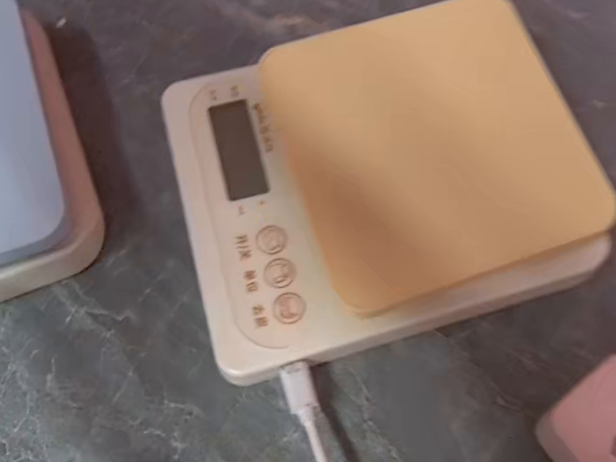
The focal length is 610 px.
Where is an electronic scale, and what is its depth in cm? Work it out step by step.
Pixel: (400, 195)
Opposite edges: (189, 237), (574, 121)
Span in the image = √((574 − 189)² + (237 − 121)²) = 402 px
Actual span ≈ 17.3 cm
Distance = focal length × actual span ÷ span in the image = 610 × 17.3 ÷ 402 = 26.3 cm
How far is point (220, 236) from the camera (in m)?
0.256
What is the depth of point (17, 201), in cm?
24.2
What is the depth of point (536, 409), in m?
0.257
